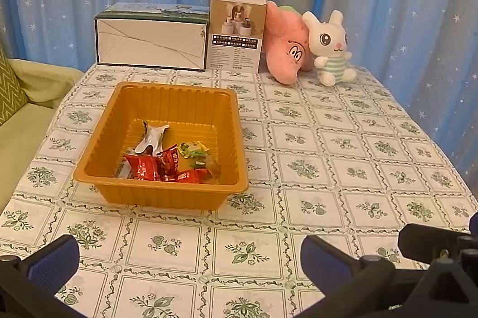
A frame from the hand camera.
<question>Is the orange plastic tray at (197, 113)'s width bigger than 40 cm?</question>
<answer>No.</answer>
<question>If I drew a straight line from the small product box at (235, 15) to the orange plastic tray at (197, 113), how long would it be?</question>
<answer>Roughly 30.0 cm.</answer>
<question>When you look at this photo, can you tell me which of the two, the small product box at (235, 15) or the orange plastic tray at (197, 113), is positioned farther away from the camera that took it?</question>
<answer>The small product box.</answer>
